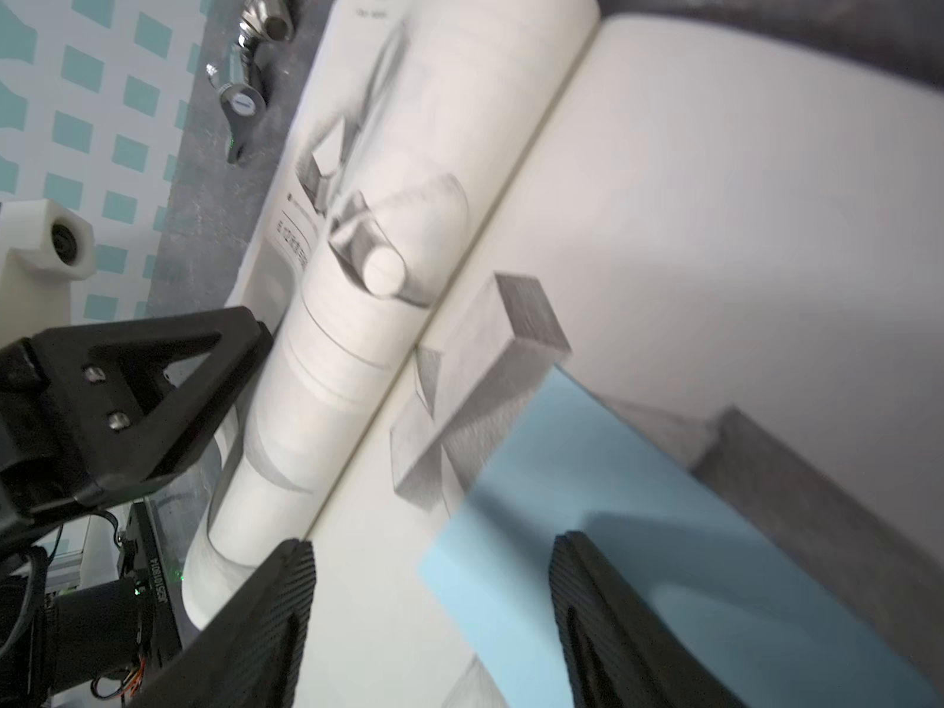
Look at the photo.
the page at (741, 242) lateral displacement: right by 0.063 metres
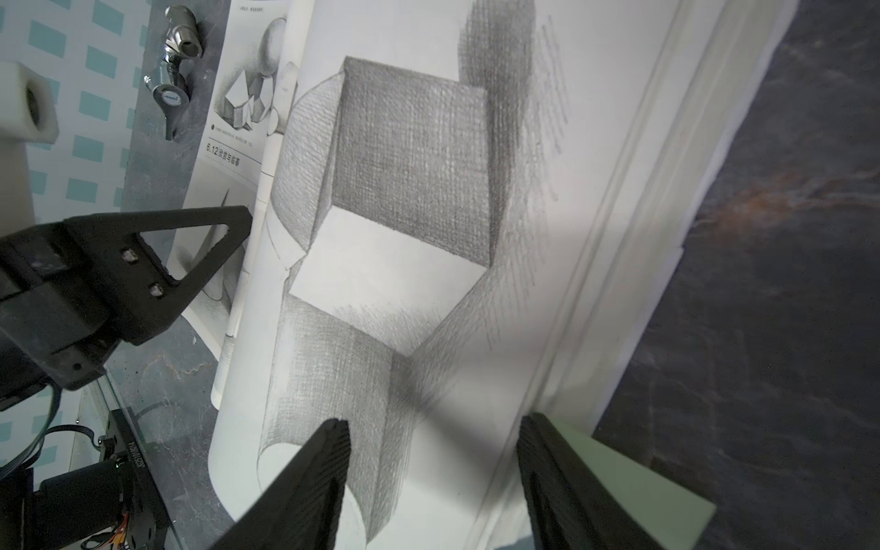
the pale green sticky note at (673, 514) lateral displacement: right by 0.070 metres
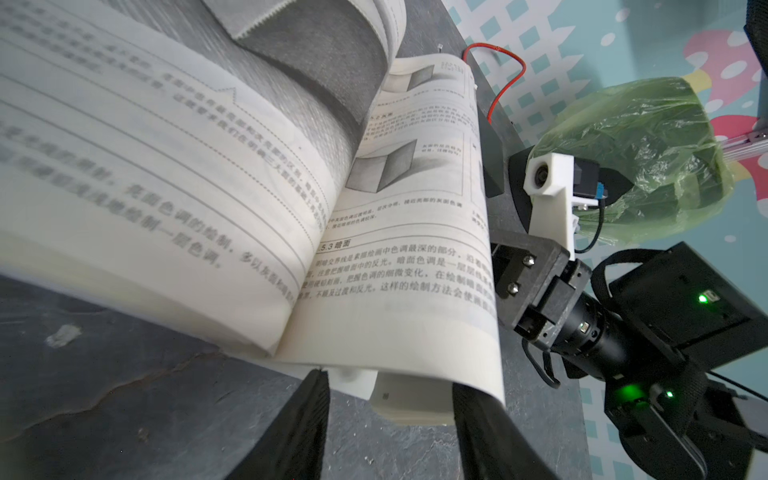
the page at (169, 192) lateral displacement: left by 0.068 metres
